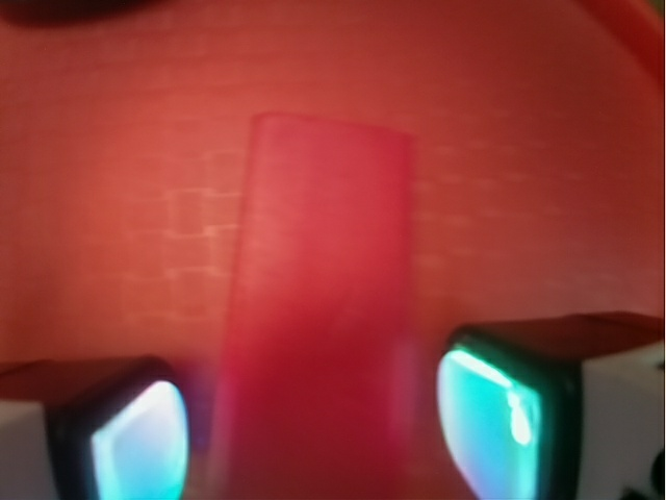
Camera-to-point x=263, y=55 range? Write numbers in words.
three inches
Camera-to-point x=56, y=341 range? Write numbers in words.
three inches
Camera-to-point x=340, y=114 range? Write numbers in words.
three inches
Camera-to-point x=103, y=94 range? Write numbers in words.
three inches
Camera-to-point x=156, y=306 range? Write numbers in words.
three inches
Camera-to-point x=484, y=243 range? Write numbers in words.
three inches
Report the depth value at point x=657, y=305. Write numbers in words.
three inches
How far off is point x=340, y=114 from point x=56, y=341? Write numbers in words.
three inches
